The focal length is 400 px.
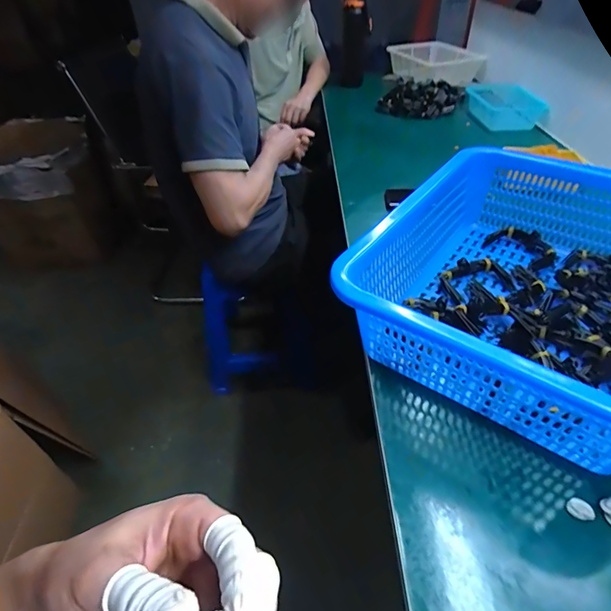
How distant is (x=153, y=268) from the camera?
1673 millimetres

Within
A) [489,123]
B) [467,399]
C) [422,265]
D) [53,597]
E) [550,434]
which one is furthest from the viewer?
[489,123]

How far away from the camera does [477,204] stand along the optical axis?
0.695 metres

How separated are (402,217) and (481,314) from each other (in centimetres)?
16.1

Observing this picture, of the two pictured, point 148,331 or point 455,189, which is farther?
point 148,331

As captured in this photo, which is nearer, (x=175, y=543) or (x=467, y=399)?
(x=175, y=543)

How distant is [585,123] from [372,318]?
5.004 ft

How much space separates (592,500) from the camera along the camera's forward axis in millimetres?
369

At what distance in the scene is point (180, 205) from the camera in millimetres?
1493

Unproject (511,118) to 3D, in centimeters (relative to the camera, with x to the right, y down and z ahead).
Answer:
(55.4, -50.4, 107.5)

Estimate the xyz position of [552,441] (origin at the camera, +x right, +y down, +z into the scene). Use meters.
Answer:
(0.239, 0.132, 0.386)

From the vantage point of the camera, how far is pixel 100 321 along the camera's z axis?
1.635 metres

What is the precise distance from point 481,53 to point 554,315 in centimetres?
132.9

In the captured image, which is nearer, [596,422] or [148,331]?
[596,422]

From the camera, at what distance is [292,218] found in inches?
40.87

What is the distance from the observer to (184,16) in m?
0.681

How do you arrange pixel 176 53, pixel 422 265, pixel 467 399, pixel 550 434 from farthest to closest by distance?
pixel 176 53 > pixel 422 265 > pixel 467 399 > pixel 550 434

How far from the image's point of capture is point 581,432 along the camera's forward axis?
1.148 feet

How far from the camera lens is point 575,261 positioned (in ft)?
2.024

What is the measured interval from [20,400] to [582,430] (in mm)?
1430

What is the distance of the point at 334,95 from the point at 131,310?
1.145 meters

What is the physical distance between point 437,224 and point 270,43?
104.2 cm

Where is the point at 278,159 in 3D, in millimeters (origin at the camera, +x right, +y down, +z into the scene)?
(-62, -329, 897)
